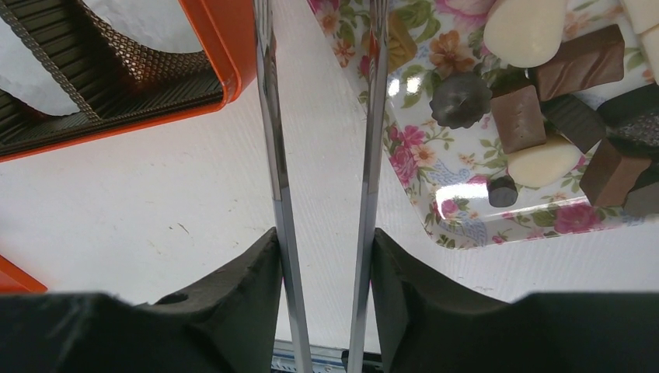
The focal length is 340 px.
With x growing to the right, is centre_x minus the floral tray at <444, 159>'s x less than zero?
yes
In normalised coordinates running from -1 at the right edge to +1 at the left edge, is the floral tray at <444, 159>'s horizontal coordinate positive or negative?
negative
